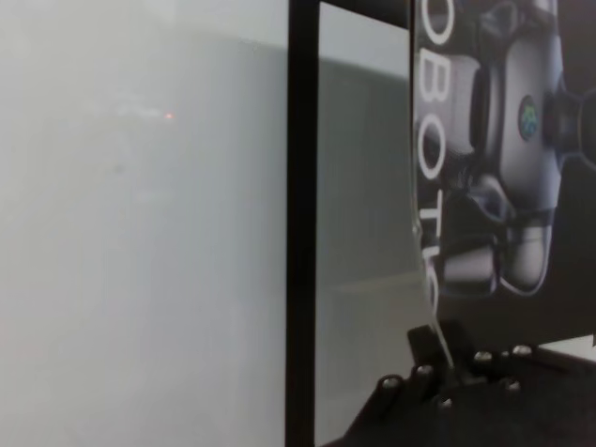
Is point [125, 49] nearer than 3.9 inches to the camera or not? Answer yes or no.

No.

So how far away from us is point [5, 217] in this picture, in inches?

6.8 inches.

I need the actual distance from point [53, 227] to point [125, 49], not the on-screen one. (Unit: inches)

2.4 inches.

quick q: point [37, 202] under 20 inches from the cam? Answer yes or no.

Yes.

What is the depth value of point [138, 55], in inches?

7.3 inches.

